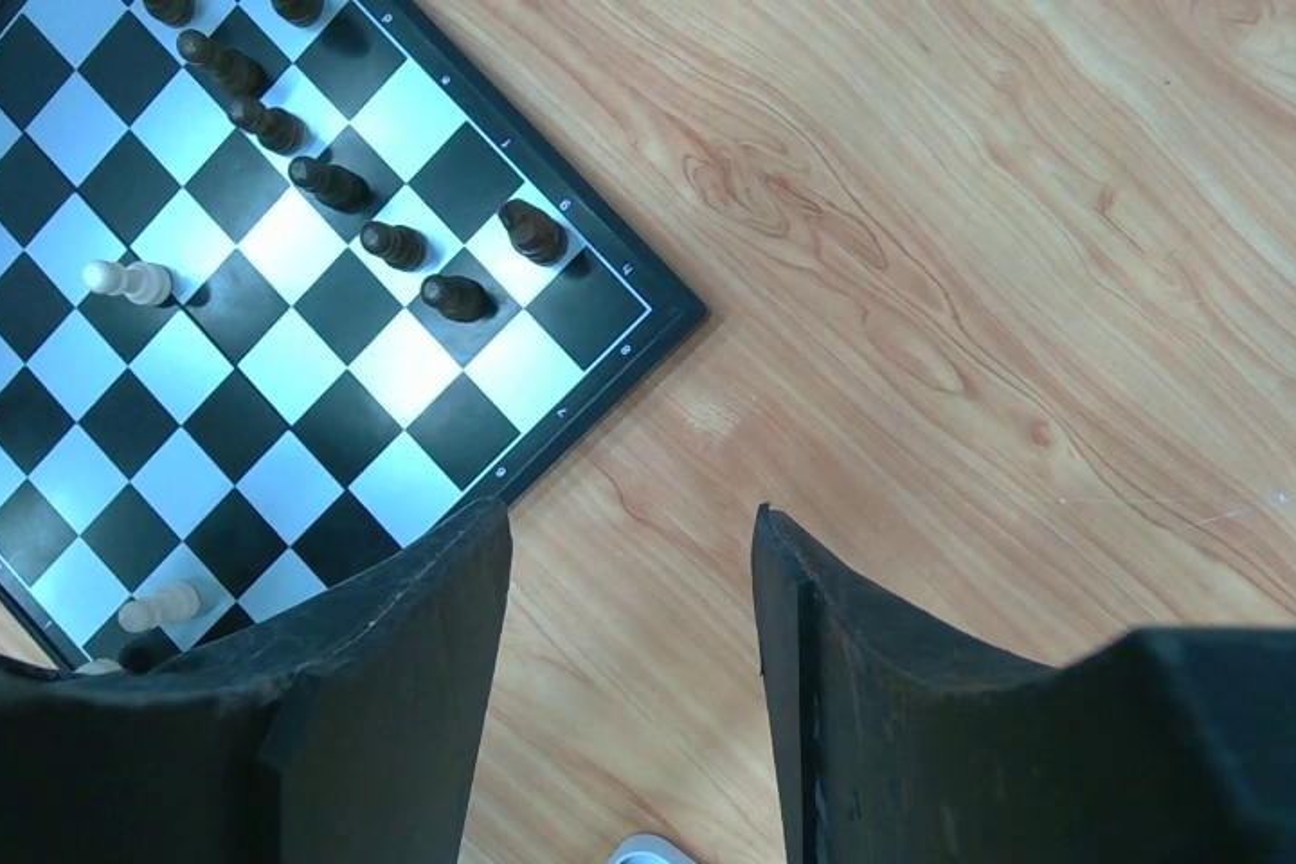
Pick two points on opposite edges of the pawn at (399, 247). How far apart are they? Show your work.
Real span ≈ 2.3 cm
Edges: (360, 240), (426, 253)
Apparent span = √((426 − 360)² + (253 − 240)²) = 67 px
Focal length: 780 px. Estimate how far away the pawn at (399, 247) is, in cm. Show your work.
Depth = focal length × real span / apparent span = 780 × 2.3 / 67 = 26.8 cm
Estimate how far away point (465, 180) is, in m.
0.276
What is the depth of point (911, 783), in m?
0.055
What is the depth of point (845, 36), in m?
0.273
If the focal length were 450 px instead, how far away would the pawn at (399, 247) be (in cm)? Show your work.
Depth = focal length × real span / apparent span = 450 × 2.3 / 67 = 15.4 cm
